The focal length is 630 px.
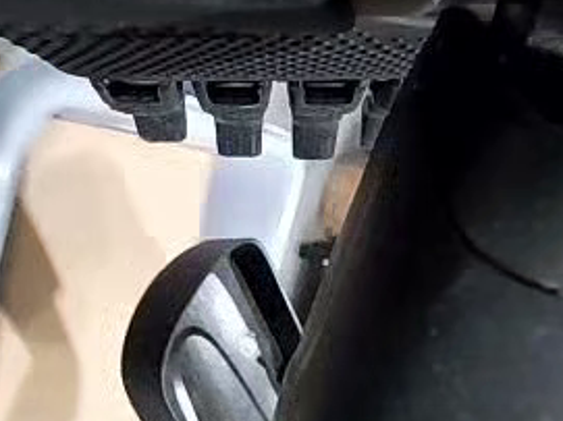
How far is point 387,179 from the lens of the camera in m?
0.066

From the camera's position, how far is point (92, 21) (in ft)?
0.201

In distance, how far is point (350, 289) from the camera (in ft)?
0.238

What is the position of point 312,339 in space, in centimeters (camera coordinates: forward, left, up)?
(8.3, -0.4, -1.7)

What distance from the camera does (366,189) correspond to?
71 millimetres

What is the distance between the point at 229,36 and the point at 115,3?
0.019m

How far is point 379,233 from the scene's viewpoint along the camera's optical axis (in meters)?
0.068

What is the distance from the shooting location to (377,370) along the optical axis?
7.0cm

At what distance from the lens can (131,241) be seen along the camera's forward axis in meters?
0.519

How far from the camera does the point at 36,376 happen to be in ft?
1.525

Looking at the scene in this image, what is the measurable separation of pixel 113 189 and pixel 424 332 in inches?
17.36

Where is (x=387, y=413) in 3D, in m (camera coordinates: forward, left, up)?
(0.071, -0.012, -0.023)

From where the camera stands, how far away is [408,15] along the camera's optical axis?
0.063 meters

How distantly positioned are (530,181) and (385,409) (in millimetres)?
31

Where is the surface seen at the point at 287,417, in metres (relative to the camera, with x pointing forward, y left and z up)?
(0.090, -0.001, -0.029)
